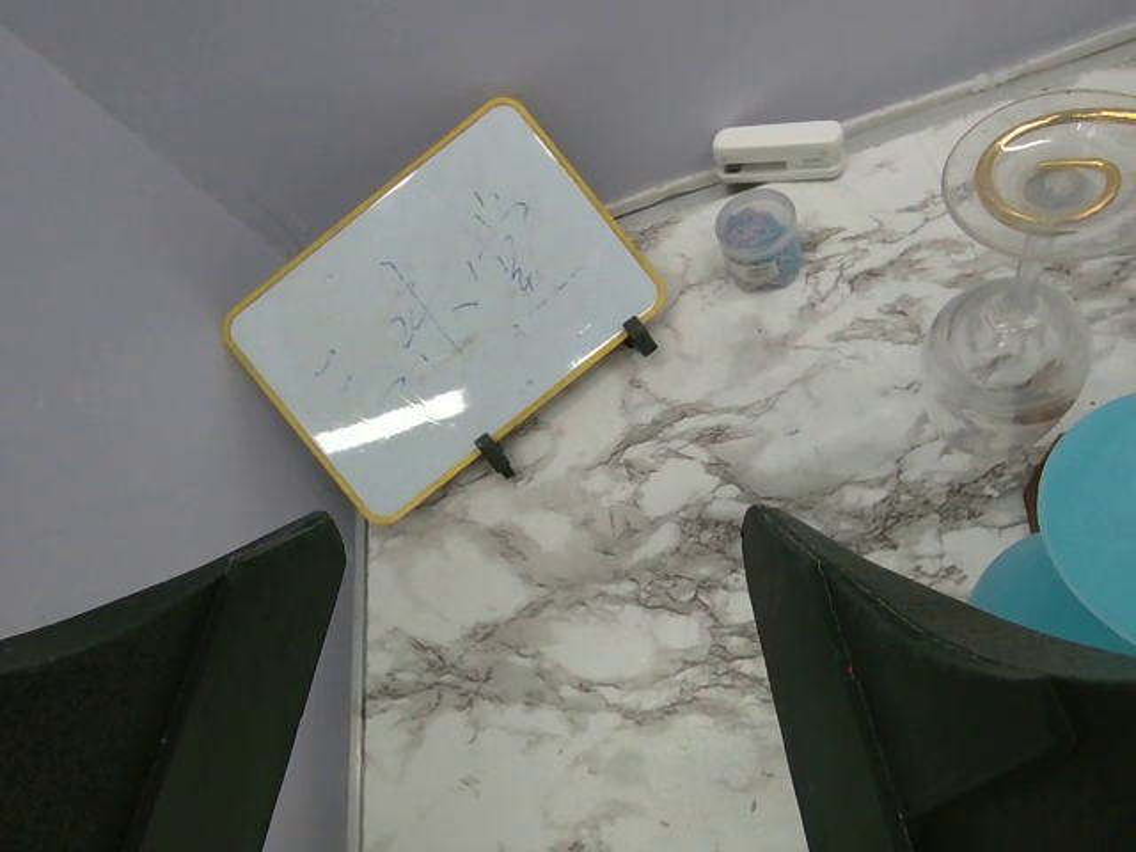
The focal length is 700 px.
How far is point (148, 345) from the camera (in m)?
0.48
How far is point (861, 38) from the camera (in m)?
0.53
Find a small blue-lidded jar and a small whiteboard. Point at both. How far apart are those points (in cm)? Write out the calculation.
Small blue-lidded jar: pixel (758, 238), depth ≈ 50.6 cm
Small whiteboard: pixel (483, 279), depth ≈ 54.6 cm
Difference across the image ≈ 20.7 cm
Depth difference = 54.6 − 50.6 = 4.0 cm
Distance = √(difference across the image² + depth difference²) = √(20.7² + 4.0²) = 21.1 cm
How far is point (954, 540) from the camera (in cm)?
42.8
